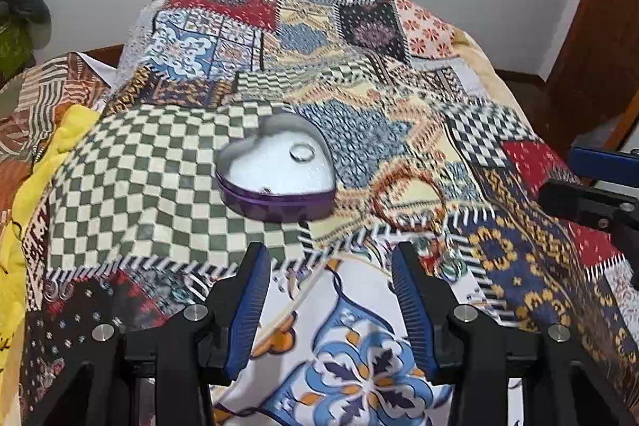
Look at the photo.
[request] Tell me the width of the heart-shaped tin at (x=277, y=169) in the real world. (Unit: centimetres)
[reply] Approximately 9.7 cm.
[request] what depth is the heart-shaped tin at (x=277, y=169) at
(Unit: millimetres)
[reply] Approximately 267 mm.
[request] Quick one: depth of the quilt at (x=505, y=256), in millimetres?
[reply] Approximately 219 mm.
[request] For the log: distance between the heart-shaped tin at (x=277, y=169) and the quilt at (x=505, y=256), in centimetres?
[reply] Approximately 19.6 cm.
